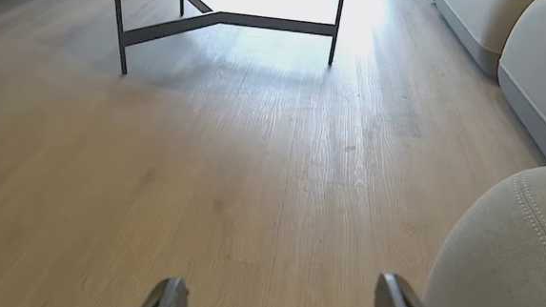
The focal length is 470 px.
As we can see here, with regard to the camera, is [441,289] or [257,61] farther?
[257,61]

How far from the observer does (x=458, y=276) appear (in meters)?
0.46

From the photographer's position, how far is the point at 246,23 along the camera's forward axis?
64.95 inches

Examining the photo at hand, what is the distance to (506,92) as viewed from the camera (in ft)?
4.89

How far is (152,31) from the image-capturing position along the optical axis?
58.50 inches

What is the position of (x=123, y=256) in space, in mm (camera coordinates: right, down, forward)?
(-251, 174, 782)

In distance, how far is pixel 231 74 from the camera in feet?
5.05

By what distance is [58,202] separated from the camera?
895 mm

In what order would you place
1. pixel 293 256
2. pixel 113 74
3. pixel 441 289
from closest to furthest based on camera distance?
pixel 441 289 → pixel 293 256 → pixel 113 74

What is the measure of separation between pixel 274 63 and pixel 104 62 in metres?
0.55

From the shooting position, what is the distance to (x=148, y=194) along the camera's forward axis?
3.093 ft

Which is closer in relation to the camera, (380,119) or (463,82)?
(380,119)

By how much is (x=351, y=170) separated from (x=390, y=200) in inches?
5.14

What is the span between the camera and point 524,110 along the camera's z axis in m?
1.33

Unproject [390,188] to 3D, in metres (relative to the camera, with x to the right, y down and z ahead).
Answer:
(0.257, 0.078, 1.043)

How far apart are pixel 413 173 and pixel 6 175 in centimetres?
87.6

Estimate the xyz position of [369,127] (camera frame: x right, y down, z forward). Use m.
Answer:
(0.260, -0.068, 1.305)

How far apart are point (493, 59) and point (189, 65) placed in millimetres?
1046

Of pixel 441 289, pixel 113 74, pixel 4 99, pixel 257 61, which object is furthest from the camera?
pixel 257 61

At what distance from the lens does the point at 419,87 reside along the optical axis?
5.266 feet

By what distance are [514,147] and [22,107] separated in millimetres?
1287

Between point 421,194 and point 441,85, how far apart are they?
72.9 cm

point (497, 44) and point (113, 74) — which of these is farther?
point (497, 44)
